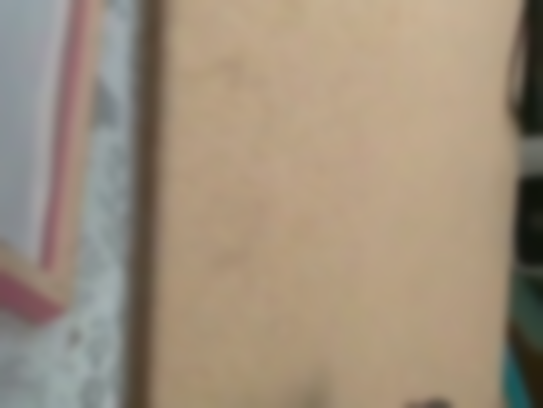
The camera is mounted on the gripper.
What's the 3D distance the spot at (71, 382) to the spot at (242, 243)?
Approximately 36.3 cm.
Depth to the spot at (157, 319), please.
Approximately 6.7 cm.
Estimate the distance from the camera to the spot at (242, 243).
Approximately 8.1 cm.
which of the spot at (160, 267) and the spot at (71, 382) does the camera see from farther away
The spot at (71, 382).
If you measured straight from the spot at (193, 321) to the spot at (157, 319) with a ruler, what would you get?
Approximately 0.6 cm.
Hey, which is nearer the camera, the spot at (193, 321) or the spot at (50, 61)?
The spot at (193, 321).
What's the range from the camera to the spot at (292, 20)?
Approximately 8.6 cm.
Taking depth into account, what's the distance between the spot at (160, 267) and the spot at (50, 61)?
Approximately 49.6 cm.
